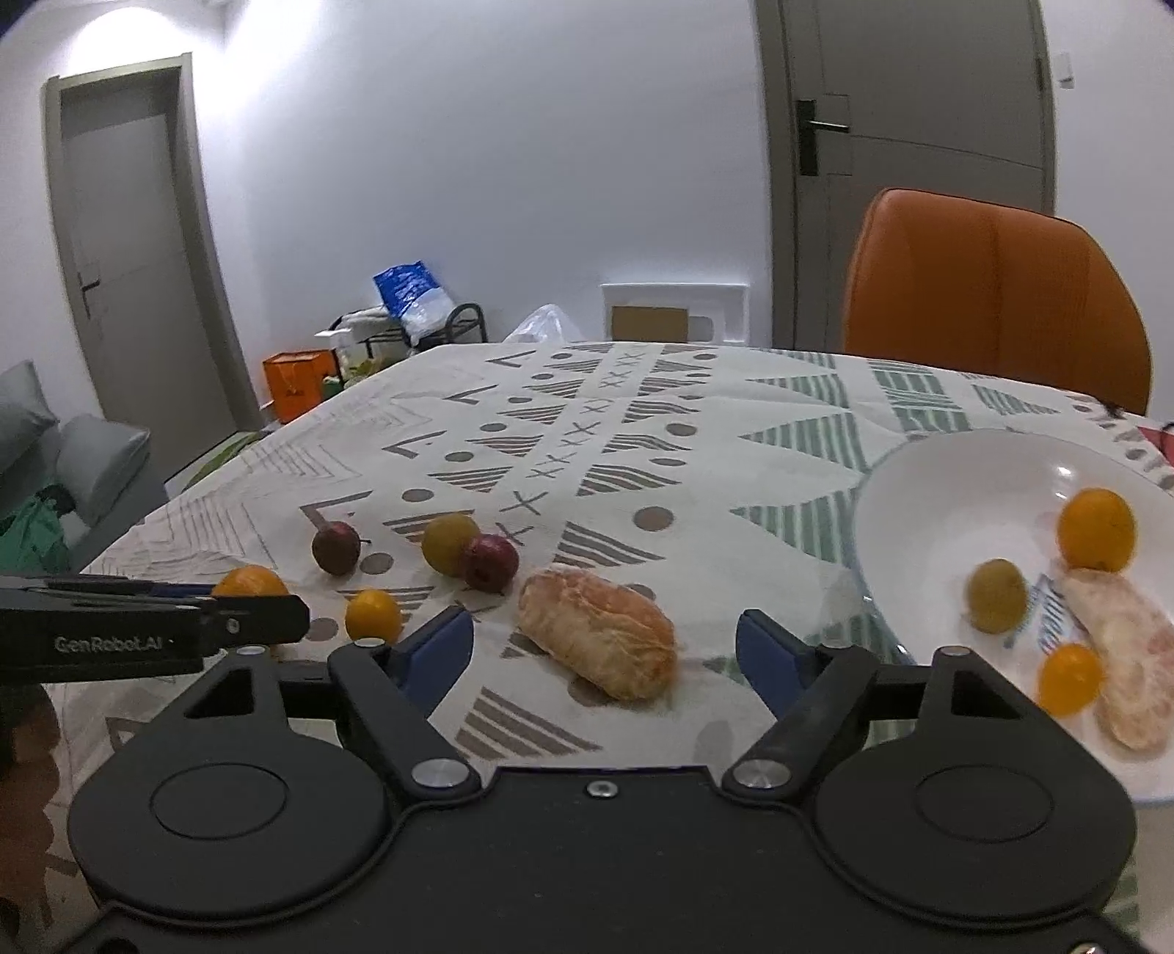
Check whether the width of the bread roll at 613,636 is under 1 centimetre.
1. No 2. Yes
1

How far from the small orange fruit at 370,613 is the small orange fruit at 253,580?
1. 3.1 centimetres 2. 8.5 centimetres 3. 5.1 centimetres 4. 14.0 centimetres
3

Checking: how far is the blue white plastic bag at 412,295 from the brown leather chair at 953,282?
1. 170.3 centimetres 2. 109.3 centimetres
1

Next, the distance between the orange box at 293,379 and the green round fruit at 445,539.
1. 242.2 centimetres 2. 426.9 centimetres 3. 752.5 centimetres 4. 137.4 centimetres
1

